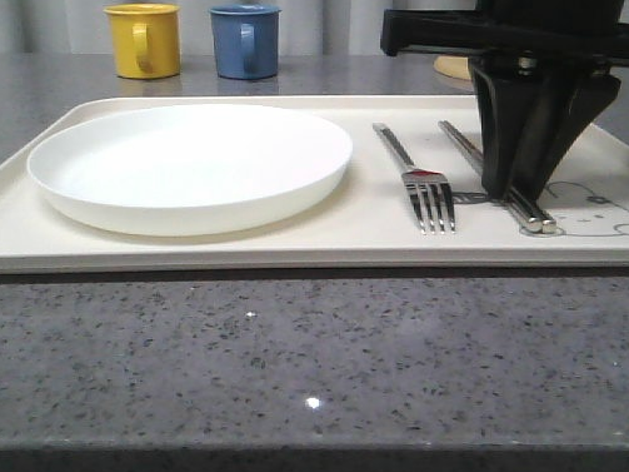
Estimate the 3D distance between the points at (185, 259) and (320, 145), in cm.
17.0
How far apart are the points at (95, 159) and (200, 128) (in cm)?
8.0
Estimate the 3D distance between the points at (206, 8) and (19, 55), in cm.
25.4
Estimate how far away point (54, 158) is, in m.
0.37
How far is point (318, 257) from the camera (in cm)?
26.1
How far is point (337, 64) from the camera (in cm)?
83.4
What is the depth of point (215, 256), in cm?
25.9
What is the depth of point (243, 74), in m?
0.63
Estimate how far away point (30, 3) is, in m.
0.81
